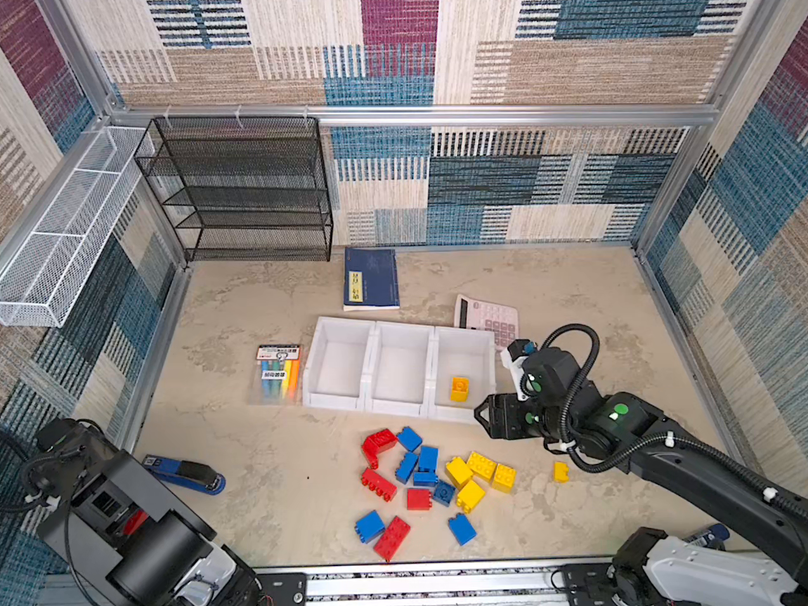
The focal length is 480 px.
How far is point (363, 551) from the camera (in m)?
0.796
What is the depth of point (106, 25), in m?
0.833
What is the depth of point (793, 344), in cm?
80.2
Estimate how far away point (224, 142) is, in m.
1.026
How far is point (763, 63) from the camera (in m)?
0.853
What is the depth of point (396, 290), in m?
1.136
